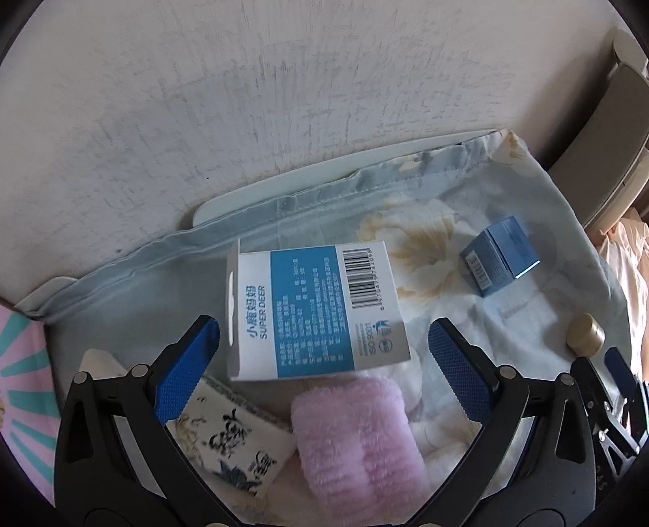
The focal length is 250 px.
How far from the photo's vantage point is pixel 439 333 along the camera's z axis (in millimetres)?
95

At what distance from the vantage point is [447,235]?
0.182 meters

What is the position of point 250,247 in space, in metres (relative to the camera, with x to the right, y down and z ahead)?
(-0.050, -0.011, 0.166)

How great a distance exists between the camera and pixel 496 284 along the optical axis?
14.6 cm

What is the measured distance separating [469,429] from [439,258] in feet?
0.422

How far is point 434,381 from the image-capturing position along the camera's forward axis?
0.136m

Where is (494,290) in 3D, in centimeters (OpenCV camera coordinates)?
(12.3, 1.9, 14.8)

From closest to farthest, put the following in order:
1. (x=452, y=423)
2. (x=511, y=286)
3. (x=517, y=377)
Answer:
(x=517, y=377), (x=452, y=423), (x=511, y=286)

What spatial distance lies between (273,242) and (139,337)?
119 millimetres

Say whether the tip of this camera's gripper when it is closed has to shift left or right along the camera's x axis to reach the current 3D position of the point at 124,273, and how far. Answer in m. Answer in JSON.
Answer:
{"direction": "left", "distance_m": 0.156}

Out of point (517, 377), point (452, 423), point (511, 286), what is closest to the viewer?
point (517, 377)

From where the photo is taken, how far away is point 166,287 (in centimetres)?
15.1

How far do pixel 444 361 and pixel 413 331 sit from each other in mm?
62

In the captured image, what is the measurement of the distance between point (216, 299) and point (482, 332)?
0.622ft

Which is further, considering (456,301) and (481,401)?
(456,301)

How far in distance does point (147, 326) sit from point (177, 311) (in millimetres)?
27

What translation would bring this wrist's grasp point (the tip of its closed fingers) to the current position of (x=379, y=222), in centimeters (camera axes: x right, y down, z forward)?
(4.3, -6.6, 5.3)

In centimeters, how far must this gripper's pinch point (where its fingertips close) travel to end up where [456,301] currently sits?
10.1

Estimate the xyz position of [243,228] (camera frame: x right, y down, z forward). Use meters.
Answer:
(-0.057, -0.025, 0.173)

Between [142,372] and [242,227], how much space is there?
0.128 meters

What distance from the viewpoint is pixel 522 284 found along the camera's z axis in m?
0.170

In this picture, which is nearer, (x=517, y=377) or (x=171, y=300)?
(x=517, y=377)

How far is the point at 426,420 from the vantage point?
12.6 cm

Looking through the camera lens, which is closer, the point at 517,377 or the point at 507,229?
the point at 517,377

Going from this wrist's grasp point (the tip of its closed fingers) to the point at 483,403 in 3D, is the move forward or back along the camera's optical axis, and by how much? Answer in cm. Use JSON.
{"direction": "back", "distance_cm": 7.2}

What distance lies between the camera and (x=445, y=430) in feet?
0.397

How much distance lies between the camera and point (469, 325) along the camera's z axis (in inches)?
6.13
